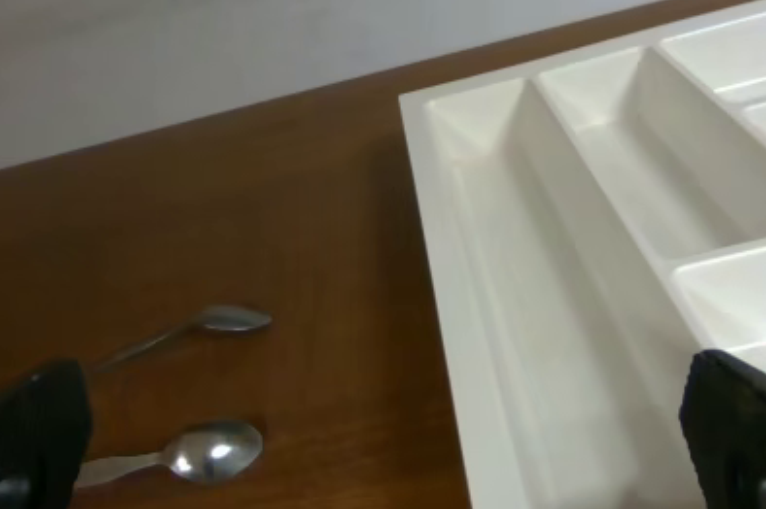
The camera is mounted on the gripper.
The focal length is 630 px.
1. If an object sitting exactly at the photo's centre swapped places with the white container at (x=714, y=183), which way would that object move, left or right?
Right.
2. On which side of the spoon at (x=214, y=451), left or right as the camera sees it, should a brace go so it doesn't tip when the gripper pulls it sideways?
Right.
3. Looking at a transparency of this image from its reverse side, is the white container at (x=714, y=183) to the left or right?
Left.
